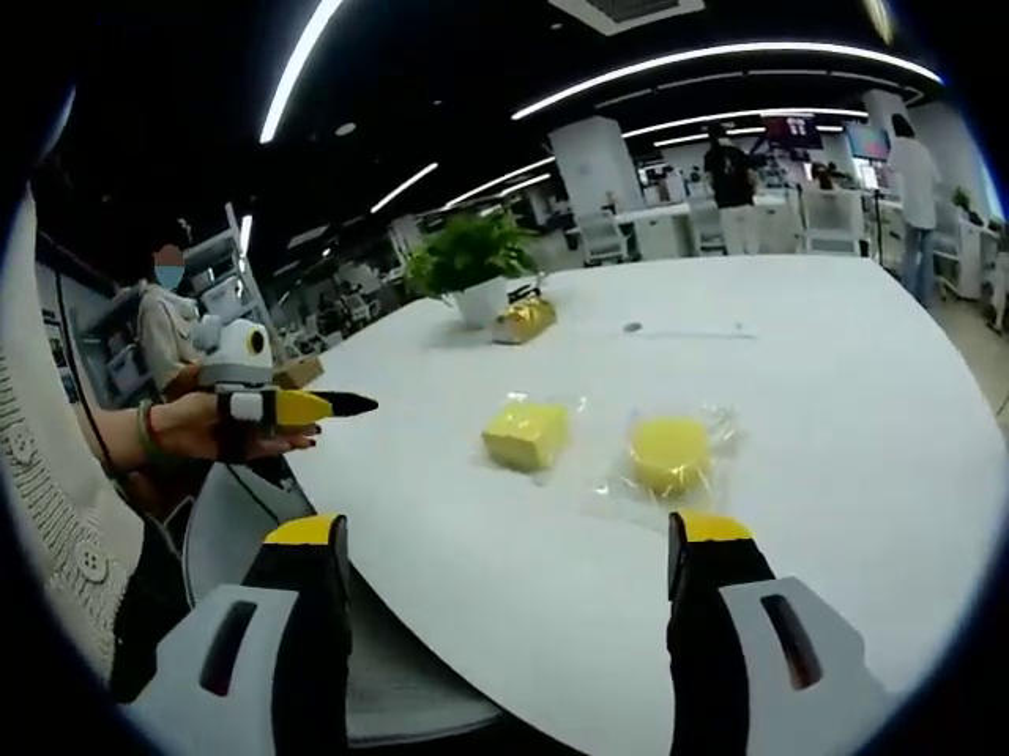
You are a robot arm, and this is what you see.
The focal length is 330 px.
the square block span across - 10cm
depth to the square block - 36cm
